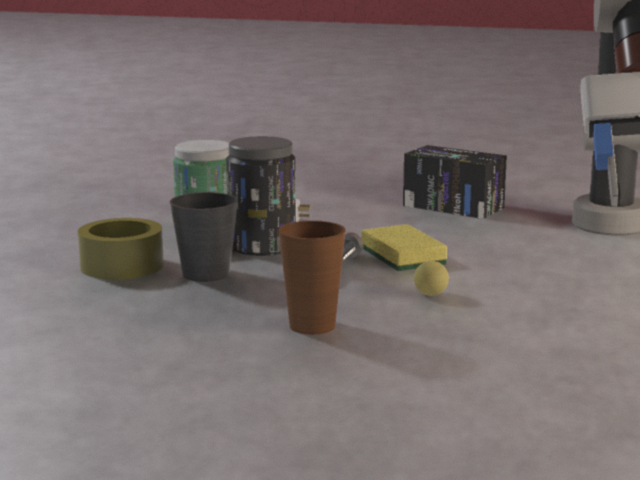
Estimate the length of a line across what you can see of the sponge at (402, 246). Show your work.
Actual size ≈ 9.5 cm
Edge pixels: (368, 251), (440, 242)
Apparent size = sqrt((440 - 368)^2 + (251 - 242)^2) = 73 px
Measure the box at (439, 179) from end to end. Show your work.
Actual size ≈ 14.7 cm
Edge pixels: (403, 175), (504, 188)
Apparent size = sqrt((504 - 403)^2 + (188 - 175)^2) = 102 px
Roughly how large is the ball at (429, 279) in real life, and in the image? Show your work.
Actual size ≈ 3.8 cm
Edge pixels: (419, 290), (443, 266)
Apparent size = sqrt((443 - 419)^2 + (290 - 266)^2) = 34 px
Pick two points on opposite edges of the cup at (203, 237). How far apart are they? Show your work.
Actual size ≈ 6.7 cm
Edge pixels: (176, 237), (233, 237)
Apparent size = 233 - 176 = 57 px
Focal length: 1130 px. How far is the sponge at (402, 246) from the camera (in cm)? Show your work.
Depth = focal length * actual size / apparent size = 1130 * 9.5 / 73 = 147.1 cm
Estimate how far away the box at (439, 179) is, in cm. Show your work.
Depth = focal length * actual size / apparent size = 1130 * 14.7 / 102 = 162.9 cm
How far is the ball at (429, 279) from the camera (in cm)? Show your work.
Depth = focal length * actual size / apparent size = 1130 * 3.8 / 34 = 126.3 cm
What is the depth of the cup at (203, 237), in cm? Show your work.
Depth = focal length * actual size / apparent size = 1130 * 6.7 / 57 = 132.8 cm
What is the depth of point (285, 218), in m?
1.432
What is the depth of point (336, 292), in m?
1.178
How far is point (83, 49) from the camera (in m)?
3.390
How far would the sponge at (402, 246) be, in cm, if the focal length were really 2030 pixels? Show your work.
Depth = focal length * actual size / apparent size = 2030 * 9.5 / 73 = 264.2 cm
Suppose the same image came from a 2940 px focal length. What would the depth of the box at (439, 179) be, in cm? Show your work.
Depth = focal length * actual size / apparent size = 2940 * 14.7 / 102 = 423.7 cm
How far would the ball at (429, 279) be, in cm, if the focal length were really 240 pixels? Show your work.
Depth = focal length * actual size / apparent size = 240 * 3.8 / 34 = 26.8 cm
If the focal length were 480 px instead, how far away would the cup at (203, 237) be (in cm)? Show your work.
Depth = focal length * actual size / apparent size = 480 * 6.7 / 57 = 56.4 cm
